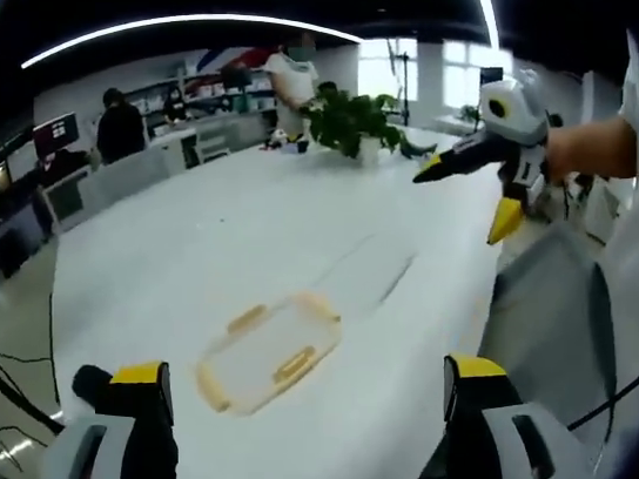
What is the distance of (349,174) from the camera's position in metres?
0.816

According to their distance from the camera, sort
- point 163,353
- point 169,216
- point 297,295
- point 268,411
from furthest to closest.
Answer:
point 169,216
point 297,295
point 163,353
point 268,411

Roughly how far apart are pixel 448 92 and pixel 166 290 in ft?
17.989

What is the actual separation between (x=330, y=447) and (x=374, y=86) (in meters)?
6.097

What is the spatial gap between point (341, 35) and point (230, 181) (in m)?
5.730

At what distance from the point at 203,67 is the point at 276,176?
15.680 feet

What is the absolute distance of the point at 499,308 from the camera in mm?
350

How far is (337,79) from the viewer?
205.35 inches

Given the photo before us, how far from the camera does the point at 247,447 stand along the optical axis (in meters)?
0.186

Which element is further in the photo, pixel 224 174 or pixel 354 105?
pixel 224 174

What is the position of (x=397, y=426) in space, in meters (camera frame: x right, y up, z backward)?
(0.088, -0.202, -0.205)

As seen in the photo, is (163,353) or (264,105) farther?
(264,105)

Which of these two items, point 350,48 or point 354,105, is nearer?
point 354,105

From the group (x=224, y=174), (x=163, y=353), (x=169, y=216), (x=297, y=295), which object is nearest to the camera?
(x=163, y=353)

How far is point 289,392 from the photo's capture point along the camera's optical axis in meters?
0.247

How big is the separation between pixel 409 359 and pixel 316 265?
22.5 centimetres

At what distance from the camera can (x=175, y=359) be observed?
0.270m

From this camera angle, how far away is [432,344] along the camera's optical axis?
29.1cm

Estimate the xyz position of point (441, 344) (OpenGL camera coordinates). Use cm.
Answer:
(16.8, -14.1, -29.0)

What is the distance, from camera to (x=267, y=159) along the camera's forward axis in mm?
1014

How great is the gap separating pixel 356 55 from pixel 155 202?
19.591 ft

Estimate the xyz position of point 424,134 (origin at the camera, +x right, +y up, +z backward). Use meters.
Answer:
(0.763, 0.759, -1.575)

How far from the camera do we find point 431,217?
56.9 centimetres
